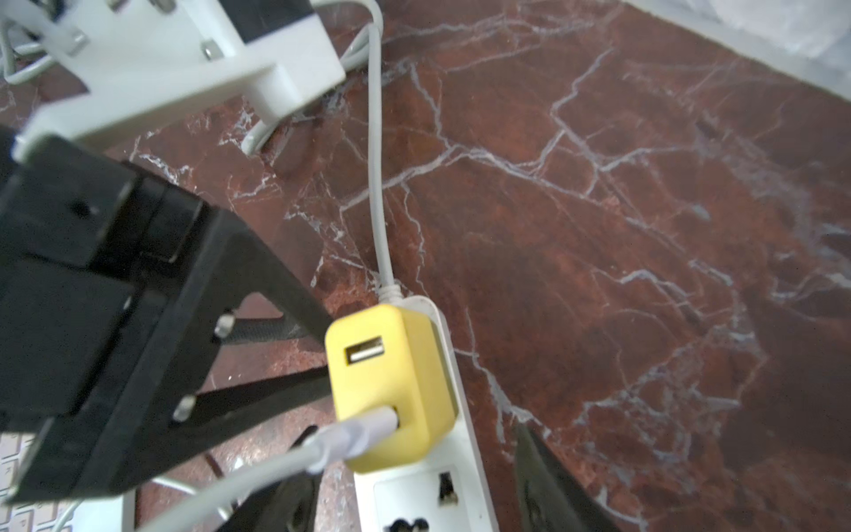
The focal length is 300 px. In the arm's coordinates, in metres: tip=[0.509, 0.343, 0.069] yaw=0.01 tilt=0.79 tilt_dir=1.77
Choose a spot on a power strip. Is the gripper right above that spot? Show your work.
Power strip: at (432, 494)
Spot straight below the gripper: (417, 438)
Gap right in the image ~ 0.001 m
Gap up in the image ~ -0.022 m
Image right, in the arm's axes = (cos(yaw), sin(yaw)) = (cos(0.01), sin(0.01)) = (1.000, 0.010)
Image up, in the arm's axes = (-sin(yaw), cos(yaw)) = (-0.010, 1.000)
Move = gap right * image right + gap up * image up = 0.001 * (1.000, 0.010) + (-0.022) * (-0.010, 1.000) = (0.001, -0.022) m
Target = tip + move = (0.509, 0.343) + (0.001, -0.022) = (0.510, 0.321) m
Distance to move = sqrt(0.001**2 + (-0.022)**2) = 0.022 m
Lined up (within 0.02 m)? 0.022 >= 0.02, so no
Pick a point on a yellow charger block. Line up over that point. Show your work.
Yellow charger block: at (382, 344)
Spot straight below the gripper: (417, 438)
Gap right in the image ~ -0.007 m
Gap up in the image ~ 0.026 m
Image right, in the arm's axes = (cos(yaw), sin(yaw)) = (cos(0.01), sin(0.01)) = (1.000, 0.010)
Image up, in the arm's axes = (-sin(yaw), cos(yaw)) = (-0.010, 1.000)
Move = gap right * image right + gap up * image up = -0.007 * (1.000, 0.010) + 0.026 * (-0.010, 1.000) = (-0.007, 0.026) m
Target = tip + move = (0.509, 0.343) + (-0.007, 0.026) = (0.502, 0.369) m
Distance to move = sqrt((-0.007)**2 + 0.026**2) = 0.027 m
Lined up before moving (within 0.02 m)? 0.027 >= 0.02, so no
